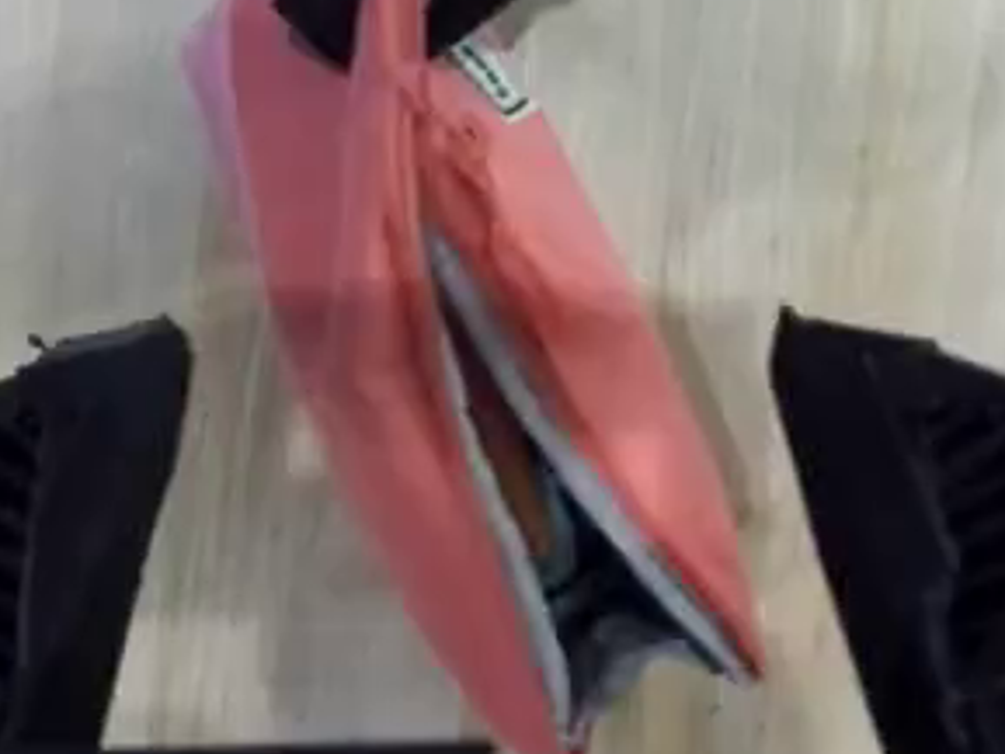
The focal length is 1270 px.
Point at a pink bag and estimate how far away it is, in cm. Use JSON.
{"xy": [471, 345], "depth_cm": 30.2}
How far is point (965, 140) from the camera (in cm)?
38.8
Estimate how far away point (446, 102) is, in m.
0.30
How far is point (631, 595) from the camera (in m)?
0.33
